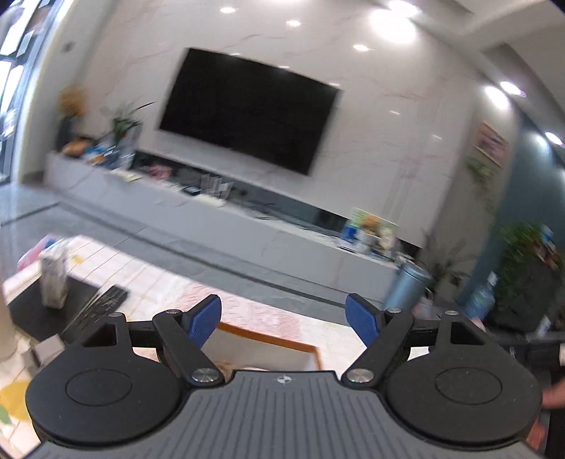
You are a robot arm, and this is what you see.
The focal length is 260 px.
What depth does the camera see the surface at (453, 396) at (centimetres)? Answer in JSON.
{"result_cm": 4.6}
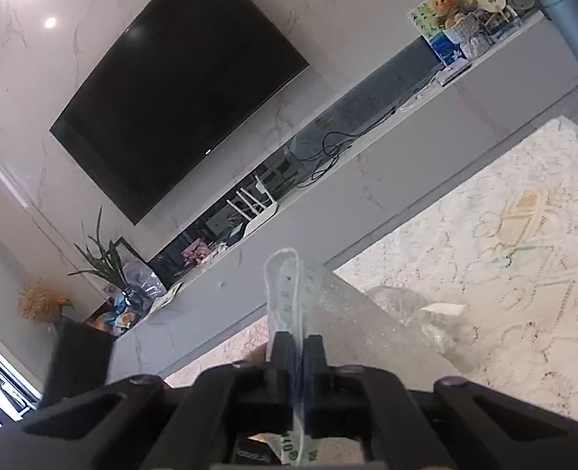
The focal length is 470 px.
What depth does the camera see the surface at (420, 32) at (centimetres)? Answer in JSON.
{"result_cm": 181.0}
